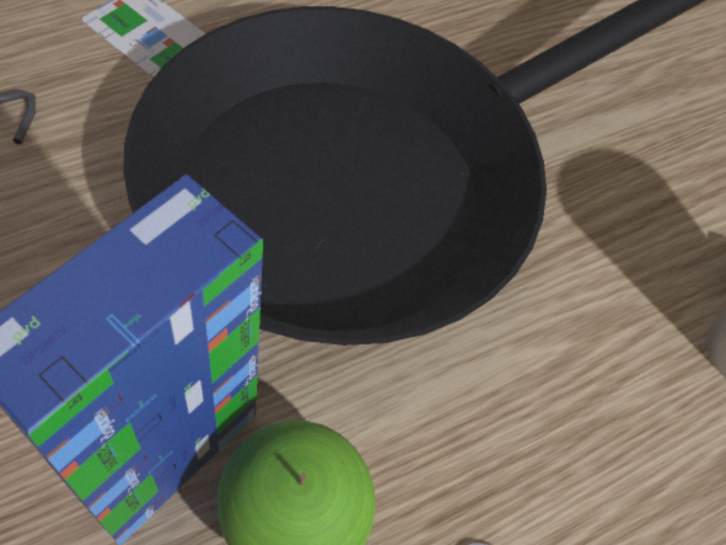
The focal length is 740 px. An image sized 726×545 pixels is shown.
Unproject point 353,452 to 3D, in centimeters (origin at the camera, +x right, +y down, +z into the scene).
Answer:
(-0.5, 7.9, 32.7)

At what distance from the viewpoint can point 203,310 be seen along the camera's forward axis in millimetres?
235

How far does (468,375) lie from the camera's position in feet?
1.352

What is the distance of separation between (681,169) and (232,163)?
29.7cm

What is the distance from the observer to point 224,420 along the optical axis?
340 mm

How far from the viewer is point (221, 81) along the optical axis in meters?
0.468

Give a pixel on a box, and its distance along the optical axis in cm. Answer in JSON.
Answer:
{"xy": [133, 354], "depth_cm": 21.4}

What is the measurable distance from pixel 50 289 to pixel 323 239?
0.771 feet

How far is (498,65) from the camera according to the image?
53.7cm

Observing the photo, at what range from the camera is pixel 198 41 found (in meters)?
0.449

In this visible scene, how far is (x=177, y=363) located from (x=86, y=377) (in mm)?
46

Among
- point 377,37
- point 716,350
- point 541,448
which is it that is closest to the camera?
point 541,448

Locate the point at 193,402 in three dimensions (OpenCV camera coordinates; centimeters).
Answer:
(-6.7, 5.2, 28.8)

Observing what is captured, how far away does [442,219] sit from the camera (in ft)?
1.501

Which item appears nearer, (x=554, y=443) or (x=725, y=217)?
(x=554, y=443)

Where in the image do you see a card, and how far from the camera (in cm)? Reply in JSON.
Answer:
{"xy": [143, 28], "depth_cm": 50.8}

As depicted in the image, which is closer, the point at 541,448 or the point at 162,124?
the point at 541,448

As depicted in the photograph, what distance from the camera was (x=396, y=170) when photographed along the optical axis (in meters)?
0.472

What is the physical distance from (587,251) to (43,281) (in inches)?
13.46
